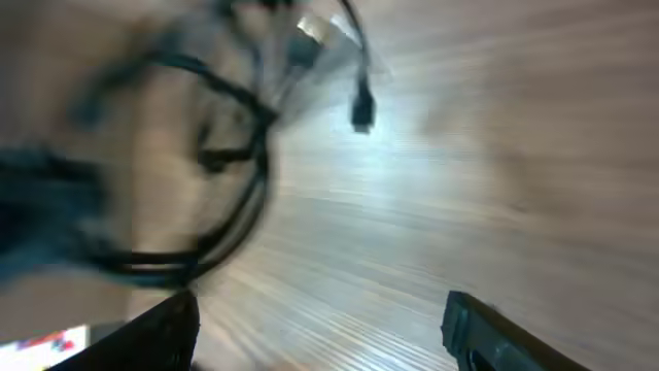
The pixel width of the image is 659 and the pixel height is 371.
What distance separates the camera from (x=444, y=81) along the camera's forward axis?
11.77 inches

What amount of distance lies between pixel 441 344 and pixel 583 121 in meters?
0.216

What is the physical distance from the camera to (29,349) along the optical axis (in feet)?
5.581

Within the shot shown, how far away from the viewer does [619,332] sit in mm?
218

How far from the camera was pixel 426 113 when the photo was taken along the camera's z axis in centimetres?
31.1

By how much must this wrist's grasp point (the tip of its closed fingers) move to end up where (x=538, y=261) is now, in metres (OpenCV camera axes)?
(0.160, 0.023, 0.155)

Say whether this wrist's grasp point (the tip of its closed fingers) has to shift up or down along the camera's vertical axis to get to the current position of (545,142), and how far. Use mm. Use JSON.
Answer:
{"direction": "up", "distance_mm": 66}

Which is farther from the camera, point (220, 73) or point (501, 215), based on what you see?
point (220, 73)

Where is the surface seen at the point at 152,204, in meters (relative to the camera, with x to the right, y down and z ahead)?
(-0.400, 0.046, 0.767)

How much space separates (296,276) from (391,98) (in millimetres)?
251

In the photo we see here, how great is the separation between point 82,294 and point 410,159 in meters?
0.911

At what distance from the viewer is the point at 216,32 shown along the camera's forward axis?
0.573 meters

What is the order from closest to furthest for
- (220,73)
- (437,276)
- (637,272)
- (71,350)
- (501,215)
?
(637,272), (501,215), (437,276), (220,73), (71,350)

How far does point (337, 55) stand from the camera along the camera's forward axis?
1.264 ft

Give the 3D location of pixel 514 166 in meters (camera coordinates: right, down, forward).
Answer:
(0.148, -0.014, 0.261)

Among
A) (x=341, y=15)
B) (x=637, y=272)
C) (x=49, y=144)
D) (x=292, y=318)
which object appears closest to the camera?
(x=637, y=272)

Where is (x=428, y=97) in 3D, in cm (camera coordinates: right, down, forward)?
(9.5, -8.1, 30.9)

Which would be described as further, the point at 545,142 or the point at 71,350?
the point at 71,350

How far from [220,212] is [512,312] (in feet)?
1.461

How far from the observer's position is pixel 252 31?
499 mm

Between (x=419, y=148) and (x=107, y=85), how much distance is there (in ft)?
2.795

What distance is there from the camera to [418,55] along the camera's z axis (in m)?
0.316

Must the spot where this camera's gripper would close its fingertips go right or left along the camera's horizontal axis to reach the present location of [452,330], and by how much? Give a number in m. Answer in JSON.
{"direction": "right", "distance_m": 0.035}

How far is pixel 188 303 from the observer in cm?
8.7

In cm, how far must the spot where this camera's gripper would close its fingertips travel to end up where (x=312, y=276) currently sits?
32.8

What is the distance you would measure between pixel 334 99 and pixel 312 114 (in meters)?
0.038

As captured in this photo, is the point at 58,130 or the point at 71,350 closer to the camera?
the point at 58,130
